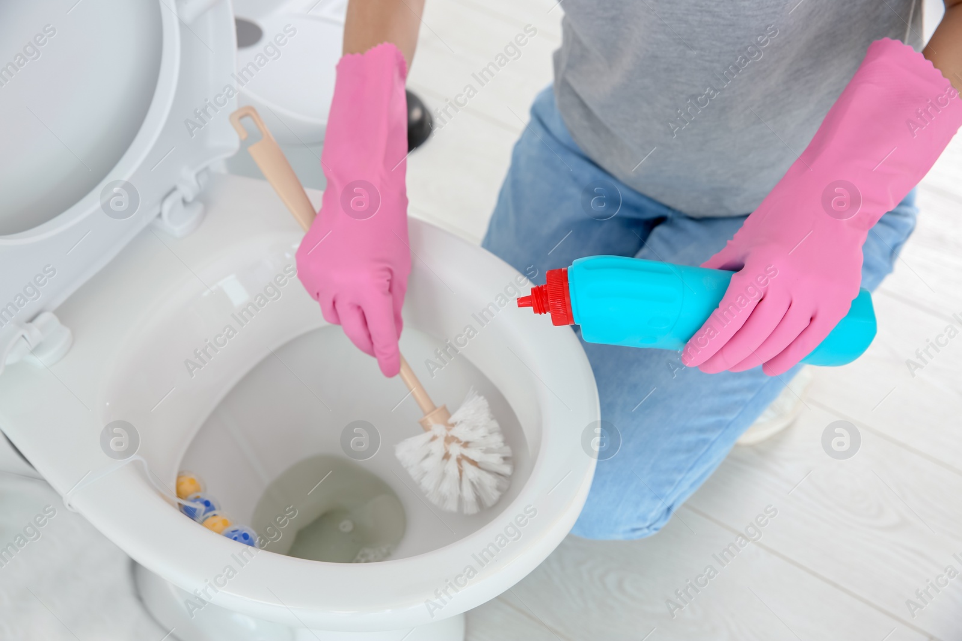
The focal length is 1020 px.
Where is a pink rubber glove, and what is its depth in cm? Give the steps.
Pixel: (364, 206)
Edges: (373, 48), (384, 374)
Span in the image = √((384 - 373)² + (374 - 48)²) = 326 px
True span ≈ 24.2 cm
Depth = focal length · true span / span in the image = 1020 · 24.2 / 326 = 75.7 cm
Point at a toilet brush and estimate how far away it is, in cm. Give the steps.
Pixel: (447, 437)
Edges: (240, 109), (488, 506)
Span in the image = √((488 - 240)² + (506 - 109)²) = 468 px
True span ≈ 35.4 cm
Depth = focal length · true span / span in the image = 1020 · 35.4 / 468 = 77.2 cm
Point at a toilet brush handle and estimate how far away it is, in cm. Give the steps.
Pixel: (305, 217)
Edges: (238, 110), (441, 422)
Span in the image = √((441 - 238)² + (422 - 110)²) = 372 px
True span ≈ 27.8 cm
Depth = focal length · true span / span in the image = 1020 · 27.8 / 372 = 76.2 cm
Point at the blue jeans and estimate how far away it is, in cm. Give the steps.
Pixel: (629, 376)
Edges: (548, 88), (698, 485)
Span in the image = √((698 - 548)² + (485 - 88)²) = 424 px
True span ≈ 36.6 cm
Depth = focal length · true span / span in the image = 1020 · 36.6 / 424 = 88.0 cm
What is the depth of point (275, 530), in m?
0.855
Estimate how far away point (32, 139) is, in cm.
69.5
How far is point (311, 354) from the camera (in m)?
0.875
